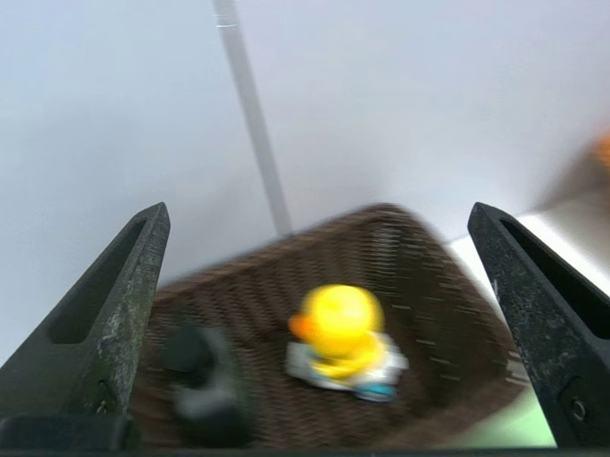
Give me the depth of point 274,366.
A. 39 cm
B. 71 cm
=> A
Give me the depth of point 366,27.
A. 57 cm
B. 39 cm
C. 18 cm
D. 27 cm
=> D
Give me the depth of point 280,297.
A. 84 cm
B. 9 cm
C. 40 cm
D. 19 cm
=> C
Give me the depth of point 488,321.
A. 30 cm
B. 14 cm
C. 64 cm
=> A
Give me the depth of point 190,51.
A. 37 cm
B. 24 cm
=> B
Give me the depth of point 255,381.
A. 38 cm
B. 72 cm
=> A
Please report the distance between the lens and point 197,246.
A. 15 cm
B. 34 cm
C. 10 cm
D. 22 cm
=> B
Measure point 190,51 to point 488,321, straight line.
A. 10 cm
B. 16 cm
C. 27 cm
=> C
